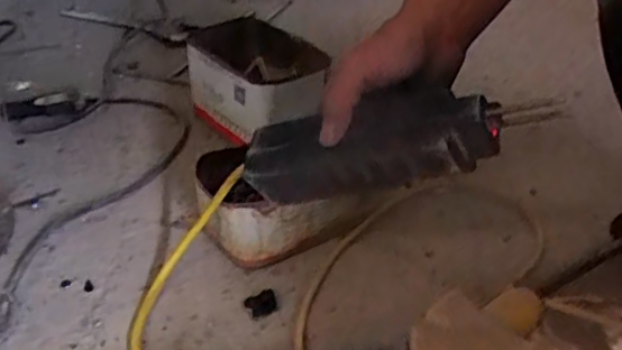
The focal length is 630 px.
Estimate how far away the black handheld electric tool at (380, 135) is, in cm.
44.1
